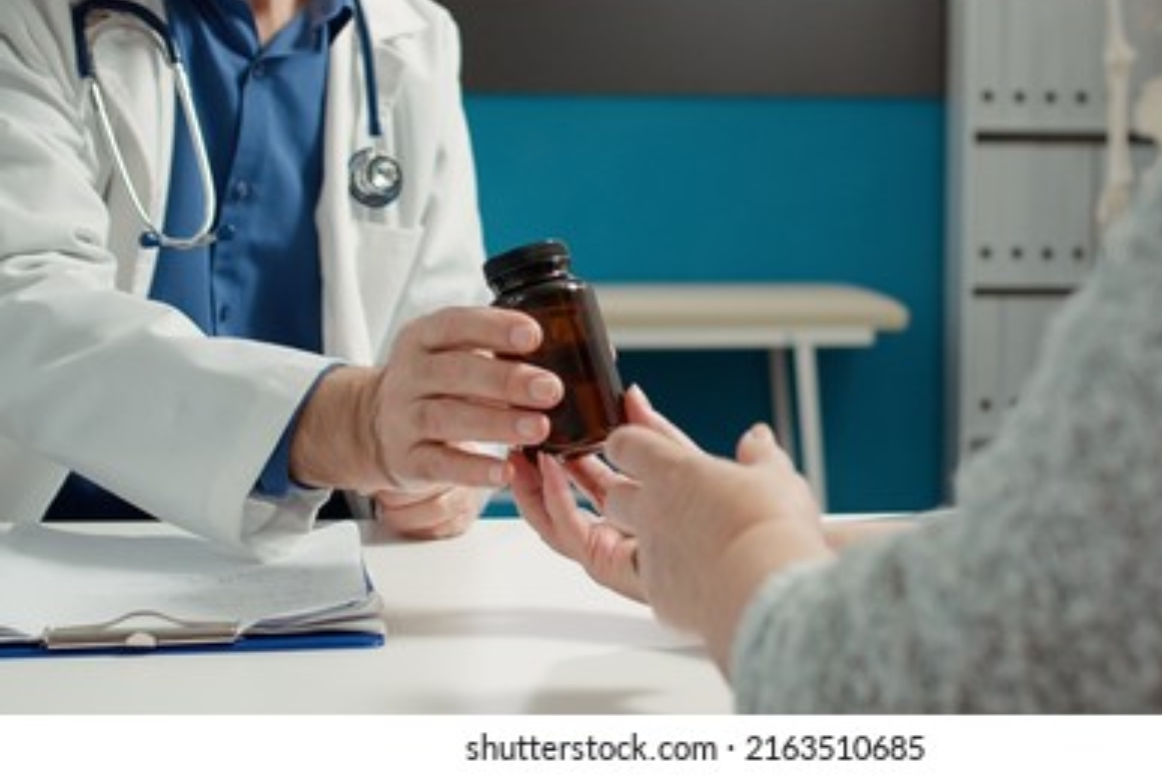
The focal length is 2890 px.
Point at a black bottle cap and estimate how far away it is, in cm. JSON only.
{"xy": [526, 262], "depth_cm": 137.6}
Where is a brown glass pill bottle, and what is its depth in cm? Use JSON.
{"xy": [562, 340], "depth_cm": 138.7}
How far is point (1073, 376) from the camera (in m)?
0.944
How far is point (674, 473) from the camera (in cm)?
115.7
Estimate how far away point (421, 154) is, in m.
1.872
